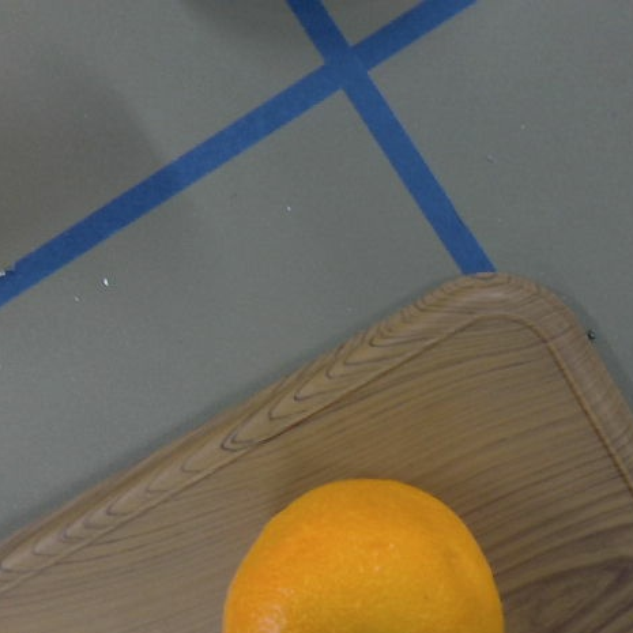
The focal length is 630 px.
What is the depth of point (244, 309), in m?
0.21
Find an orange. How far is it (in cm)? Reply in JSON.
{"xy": [364, 573], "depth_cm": 14.8}
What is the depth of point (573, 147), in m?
0.21
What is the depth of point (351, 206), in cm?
21.2
